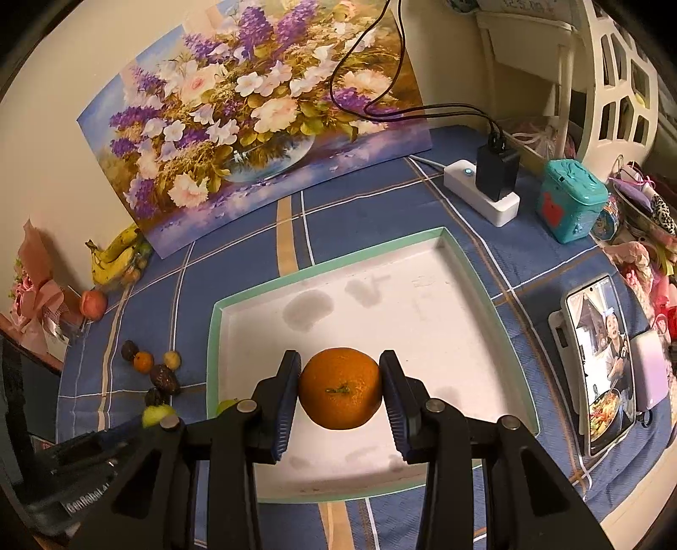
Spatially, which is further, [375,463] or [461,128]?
[461,128]

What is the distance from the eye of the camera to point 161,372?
0.28 meters

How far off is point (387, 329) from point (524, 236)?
21.0 cm

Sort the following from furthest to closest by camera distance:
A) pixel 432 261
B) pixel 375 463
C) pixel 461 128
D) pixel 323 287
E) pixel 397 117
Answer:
pixel 461 128 > pixel 397 117 > pixel 323 287 > pixel 432 261 > pixel 375 463

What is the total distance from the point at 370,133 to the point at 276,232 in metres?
0.23

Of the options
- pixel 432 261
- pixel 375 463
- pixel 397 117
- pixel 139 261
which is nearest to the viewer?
pixel 375 463

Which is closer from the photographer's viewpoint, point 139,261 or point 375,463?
point 375,463

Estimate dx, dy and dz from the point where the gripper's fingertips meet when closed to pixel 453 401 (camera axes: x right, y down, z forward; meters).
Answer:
(0.100, 0.061, 0.066)

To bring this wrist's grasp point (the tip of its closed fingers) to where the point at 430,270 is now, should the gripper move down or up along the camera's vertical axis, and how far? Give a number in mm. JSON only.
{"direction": "up", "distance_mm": 58}

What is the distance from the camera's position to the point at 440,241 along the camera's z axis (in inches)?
10.90

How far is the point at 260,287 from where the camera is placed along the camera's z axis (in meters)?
0.30

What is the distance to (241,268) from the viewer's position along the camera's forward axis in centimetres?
35.6

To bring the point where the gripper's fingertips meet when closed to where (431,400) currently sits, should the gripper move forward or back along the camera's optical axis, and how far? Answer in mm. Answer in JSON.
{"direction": "back", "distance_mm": 49}

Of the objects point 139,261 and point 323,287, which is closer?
point 323,287

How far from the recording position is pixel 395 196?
1.157 ft

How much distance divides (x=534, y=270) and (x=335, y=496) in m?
0.30

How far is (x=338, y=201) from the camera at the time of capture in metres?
0.38

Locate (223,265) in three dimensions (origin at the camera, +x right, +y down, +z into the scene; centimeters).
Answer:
(-17.8, -3.7, 37.7)

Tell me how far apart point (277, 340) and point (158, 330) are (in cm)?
23.9

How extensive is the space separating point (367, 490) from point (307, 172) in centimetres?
44.5

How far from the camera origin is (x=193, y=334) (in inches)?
12.71

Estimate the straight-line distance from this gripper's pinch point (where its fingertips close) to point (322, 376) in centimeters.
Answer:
2.7

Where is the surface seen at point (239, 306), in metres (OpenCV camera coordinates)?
(-0.122, 0.021, 0.309)

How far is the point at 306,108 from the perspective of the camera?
33.2 cm

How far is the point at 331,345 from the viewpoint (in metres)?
0.26

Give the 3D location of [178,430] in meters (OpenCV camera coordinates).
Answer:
(-0.050, 0.044, 0.062)

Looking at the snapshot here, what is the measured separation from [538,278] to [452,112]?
389 mm
